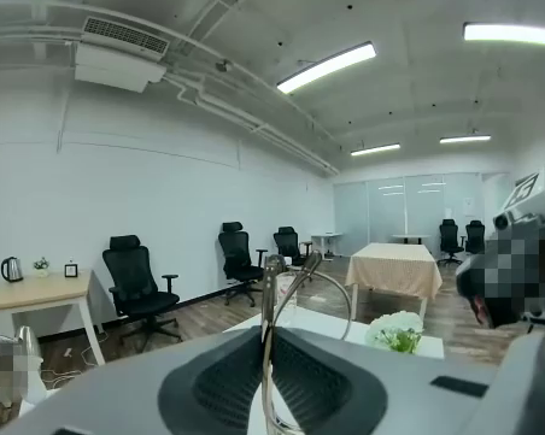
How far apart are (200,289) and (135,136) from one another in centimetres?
225.3

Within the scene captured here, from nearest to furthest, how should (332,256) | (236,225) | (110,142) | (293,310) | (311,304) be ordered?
1. (293,310)
2. (110,142)
3. (311,304)
4. (236,225)
5. (332,256)

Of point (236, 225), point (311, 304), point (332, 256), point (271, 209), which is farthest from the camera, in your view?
point (332, 256)

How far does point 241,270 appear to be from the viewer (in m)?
2.566

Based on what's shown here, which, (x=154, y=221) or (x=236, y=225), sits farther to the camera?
(x=236, y=225)

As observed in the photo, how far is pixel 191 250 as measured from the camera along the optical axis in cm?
236.9

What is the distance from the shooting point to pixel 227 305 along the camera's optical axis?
2.305 metres

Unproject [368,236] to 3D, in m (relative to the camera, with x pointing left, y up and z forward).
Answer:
(-2.623, -0.488, 4.666)

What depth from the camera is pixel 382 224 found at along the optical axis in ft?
14.573

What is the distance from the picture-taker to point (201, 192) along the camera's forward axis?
8.428 ft

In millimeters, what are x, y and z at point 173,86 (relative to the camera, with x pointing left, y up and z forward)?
(1437, 1997, 2225)

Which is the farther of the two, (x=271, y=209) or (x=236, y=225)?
(x=271, y=209)

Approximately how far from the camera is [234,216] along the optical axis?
9.846ft

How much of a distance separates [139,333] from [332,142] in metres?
5.801

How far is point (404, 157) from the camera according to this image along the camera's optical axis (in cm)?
418.7

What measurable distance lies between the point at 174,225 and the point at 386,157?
529.3cm

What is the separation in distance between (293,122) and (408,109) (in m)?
2.618

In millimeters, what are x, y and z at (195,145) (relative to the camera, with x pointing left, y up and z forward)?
(1127, 1101, 2535)

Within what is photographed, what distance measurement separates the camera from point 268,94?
303.1cm

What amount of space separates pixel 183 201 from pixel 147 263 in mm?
960

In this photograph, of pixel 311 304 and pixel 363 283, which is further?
pixel 311 304

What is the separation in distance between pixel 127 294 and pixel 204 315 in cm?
95.6

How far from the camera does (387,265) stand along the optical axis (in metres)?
1.515
